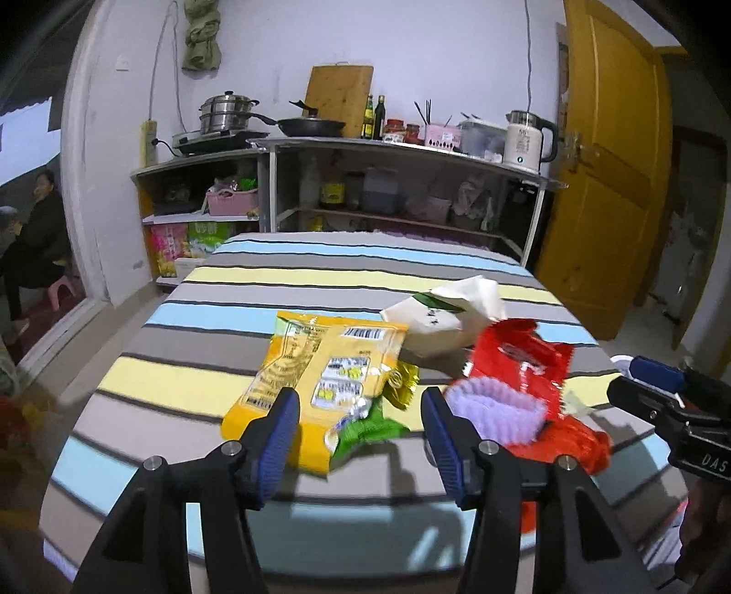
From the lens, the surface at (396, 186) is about 45.3 in away.
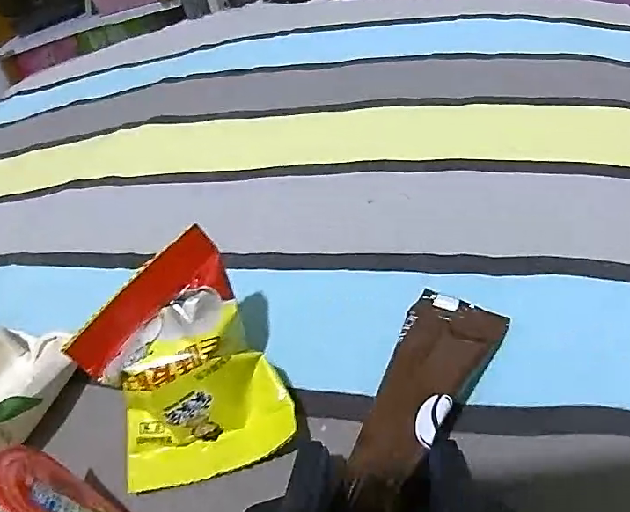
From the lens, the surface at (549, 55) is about 9.9 in away.
